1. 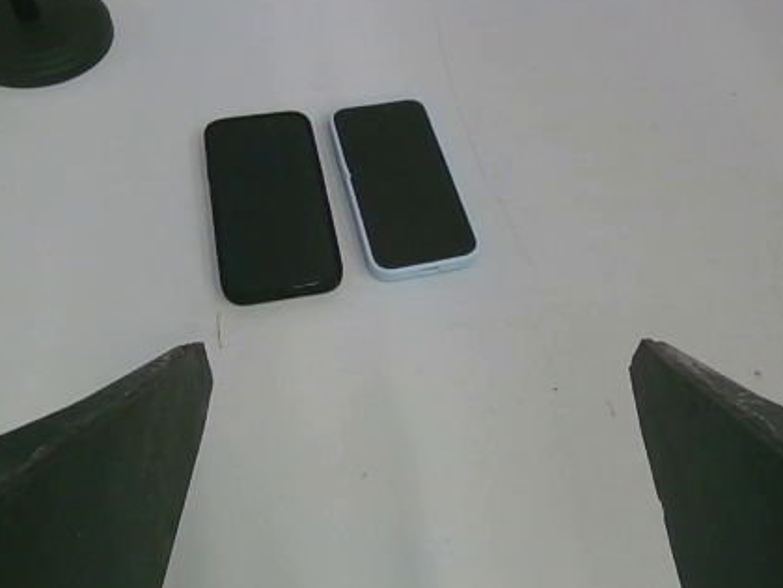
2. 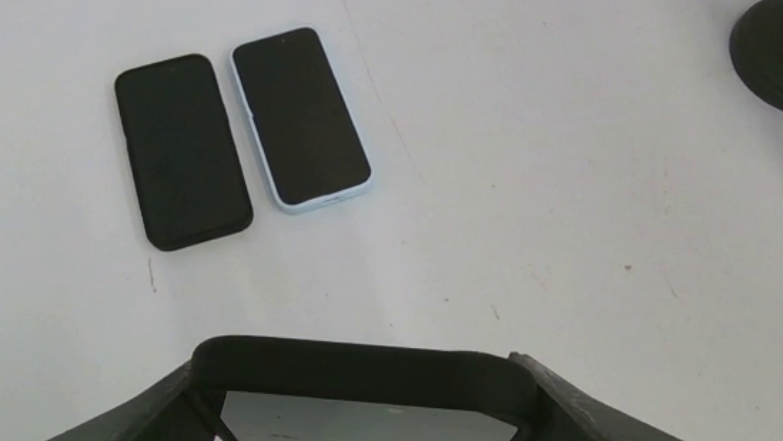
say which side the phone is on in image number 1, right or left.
Left

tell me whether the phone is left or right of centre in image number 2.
Left

